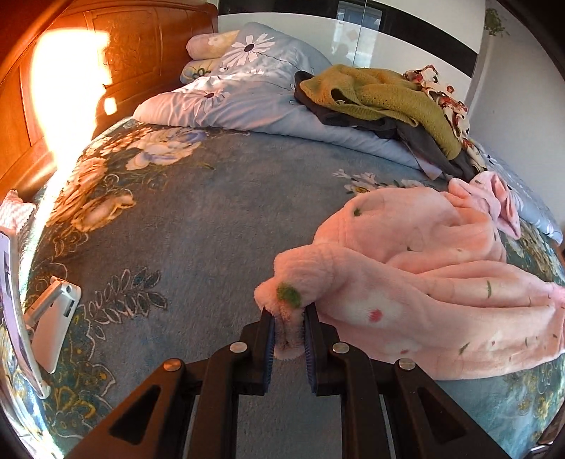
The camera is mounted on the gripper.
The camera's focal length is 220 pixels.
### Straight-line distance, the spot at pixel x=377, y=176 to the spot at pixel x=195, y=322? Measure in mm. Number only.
374

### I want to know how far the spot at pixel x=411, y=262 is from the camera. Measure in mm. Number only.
180

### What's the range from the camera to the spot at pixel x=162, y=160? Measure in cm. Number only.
33.4

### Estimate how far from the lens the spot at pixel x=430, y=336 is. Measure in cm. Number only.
11.6

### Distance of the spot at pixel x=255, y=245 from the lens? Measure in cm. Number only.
22.8

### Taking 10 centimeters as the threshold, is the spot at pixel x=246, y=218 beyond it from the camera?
yes

